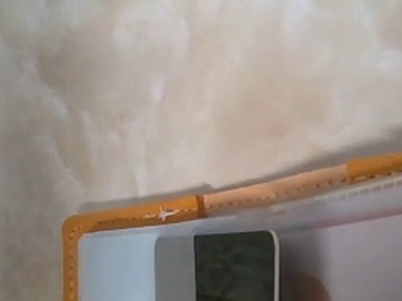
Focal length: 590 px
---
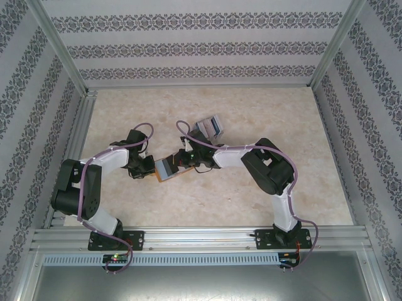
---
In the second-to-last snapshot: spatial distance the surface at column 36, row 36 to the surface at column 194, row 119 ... 0.085 metres
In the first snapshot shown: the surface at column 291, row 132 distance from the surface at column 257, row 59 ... 0.018 metres
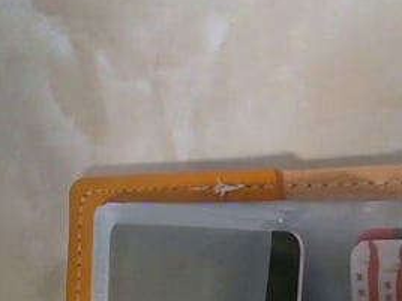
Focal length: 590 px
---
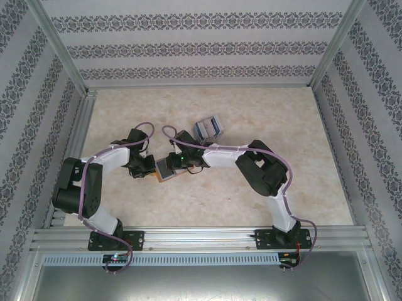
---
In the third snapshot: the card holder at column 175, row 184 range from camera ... 0.120 metres
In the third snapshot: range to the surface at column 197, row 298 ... 0.108 metres
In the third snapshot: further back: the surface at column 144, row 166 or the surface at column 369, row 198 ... the surface at column 144, row 166
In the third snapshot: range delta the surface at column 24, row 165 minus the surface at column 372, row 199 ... 0.064 metres
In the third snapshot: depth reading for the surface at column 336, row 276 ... 0.092 metres
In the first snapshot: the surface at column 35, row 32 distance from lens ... 0.200 metres
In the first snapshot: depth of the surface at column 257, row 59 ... 0.123 metres
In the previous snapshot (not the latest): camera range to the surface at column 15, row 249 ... 0.158 metres
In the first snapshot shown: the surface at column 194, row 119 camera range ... 0.136 metres
